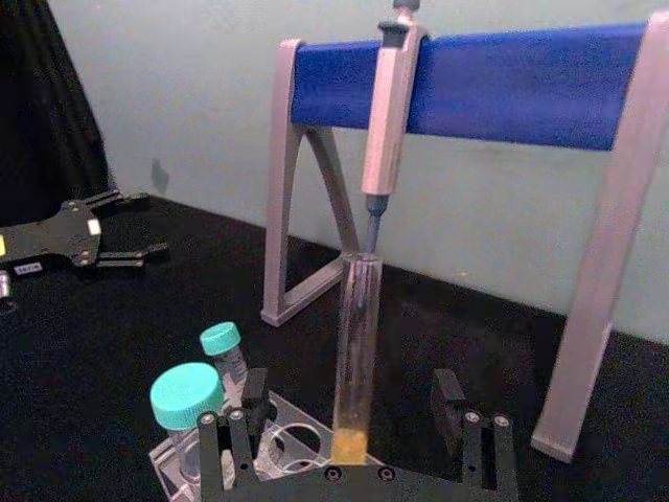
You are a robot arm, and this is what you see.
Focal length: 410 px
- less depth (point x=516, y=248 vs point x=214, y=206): Point x=516, y=248
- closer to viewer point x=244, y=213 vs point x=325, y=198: Point x=325, y=198
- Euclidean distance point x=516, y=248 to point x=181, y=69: 56.0 cm
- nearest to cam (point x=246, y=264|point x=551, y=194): Point x=551, y=194
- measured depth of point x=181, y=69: 64.6 cm
